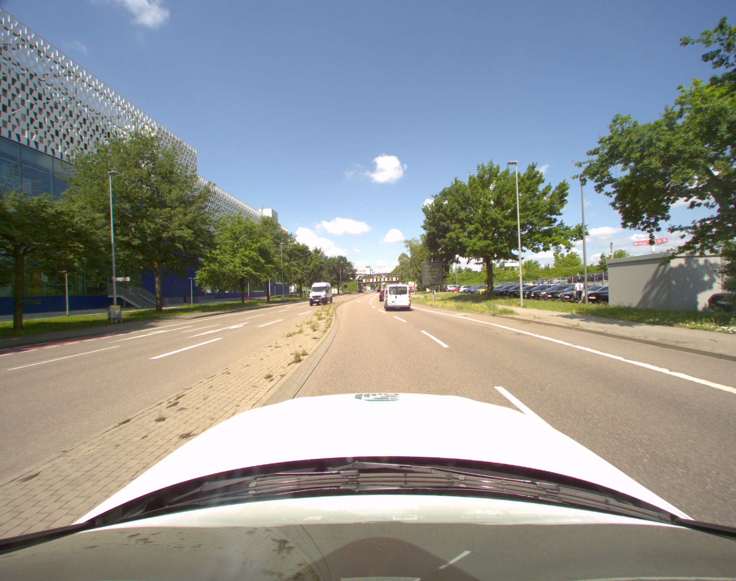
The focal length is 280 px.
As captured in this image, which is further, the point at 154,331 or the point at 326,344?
the point at 154,331

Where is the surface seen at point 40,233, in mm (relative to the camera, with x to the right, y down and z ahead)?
(-18809, -3121, 15574)

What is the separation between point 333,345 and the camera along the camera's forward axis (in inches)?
305

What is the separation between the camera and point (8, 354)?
9.84 m

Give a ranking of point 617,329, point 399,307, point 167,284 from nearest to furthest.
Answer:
point 617,329 < point 399,307 < point 167,284

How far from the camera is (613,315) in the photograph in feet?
39.2

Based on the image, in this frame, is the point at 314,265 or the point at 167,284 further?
the point at 314,265

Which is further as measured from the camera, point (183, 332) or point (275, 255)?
point (275, 255)

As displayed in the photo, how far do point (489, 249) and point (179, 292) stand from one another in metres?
50.1

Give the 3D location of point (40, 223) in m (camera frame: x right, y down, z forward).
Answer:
(-18.68, -3.63, 15.47)

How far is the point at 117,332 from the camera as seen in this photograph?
50.4 ft

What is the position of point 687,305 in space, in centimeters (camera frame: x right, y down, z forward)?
(1431, 74, 1254)

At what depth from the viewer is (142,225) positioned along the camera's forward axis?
75.8 feet

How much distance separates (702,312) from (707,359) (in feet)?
24.6

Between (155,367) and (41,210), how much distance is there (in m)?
18.2

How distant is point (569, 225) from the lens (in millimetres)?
26824

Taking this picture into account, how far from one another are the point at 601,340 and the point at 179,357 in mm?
11648

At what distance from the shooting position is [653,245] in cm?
1074

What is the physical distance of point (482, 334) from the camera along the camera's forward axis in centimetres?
915

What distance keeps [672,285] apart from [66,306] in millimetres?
51572

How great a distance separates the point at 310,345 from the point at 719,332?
37.2 feet

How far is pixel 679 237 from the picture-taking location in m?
9.42

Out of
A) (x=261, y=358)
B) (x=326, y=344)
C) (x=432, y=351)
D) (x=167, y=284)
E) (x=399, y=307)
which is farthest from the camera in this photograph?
(x=167, y=284)
